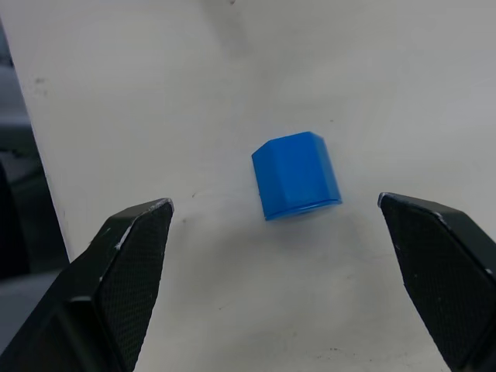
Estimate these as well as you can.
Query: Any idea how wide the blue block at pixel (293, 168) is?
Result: Maybe 31 millimeters.
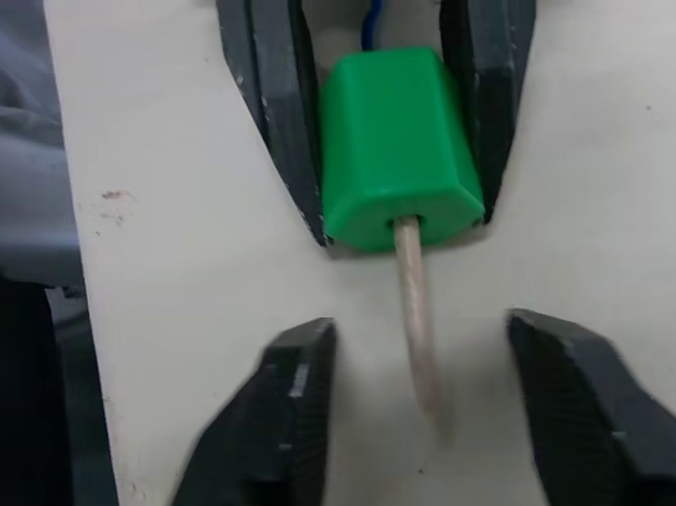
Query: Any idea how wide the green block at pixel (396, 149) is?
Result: Maybe 28 millimeters.
